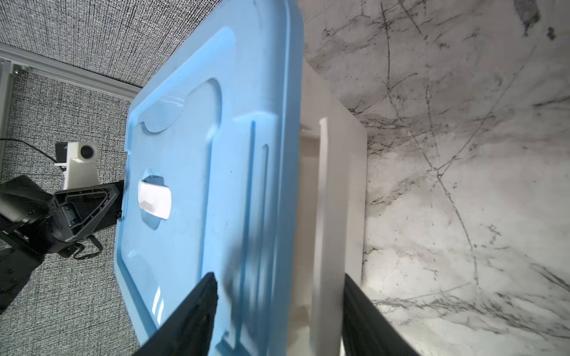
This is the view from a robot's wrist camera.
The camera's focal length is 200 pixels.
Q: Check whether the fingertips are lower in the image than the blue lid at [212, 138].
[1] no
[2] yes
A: [2]
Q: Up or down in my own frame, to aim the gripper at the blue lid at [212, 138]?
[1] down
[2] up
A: [2]
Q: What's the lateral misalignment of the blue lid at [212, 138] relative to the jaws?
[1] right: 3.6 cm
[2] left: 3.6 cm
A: [2]
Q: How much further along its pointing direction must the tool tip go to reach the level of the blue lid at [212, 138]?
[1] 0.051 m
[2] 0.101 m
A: [1]
